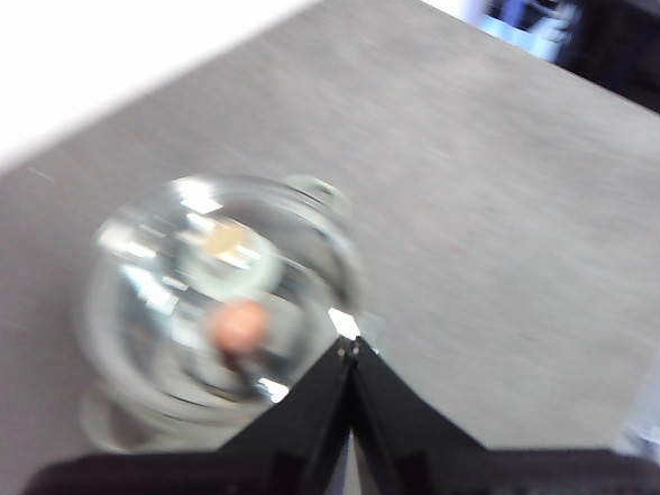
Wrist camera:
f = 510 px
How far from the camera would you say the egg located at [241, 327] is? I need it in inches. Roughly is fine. 19 inches
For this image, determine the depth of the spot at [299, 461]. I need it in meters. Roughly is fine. 0.07 meters
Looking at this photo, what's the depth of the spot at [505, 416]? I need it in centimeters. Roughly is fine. 51 centimeters
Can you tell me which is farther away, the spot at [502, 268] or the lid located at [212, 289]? the spot at [502, 268]
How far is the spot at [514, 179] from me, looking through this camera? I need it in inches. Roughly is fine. 28 inches
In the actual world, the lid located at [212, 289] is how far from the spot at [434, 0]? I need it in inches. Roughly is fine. 52 inches
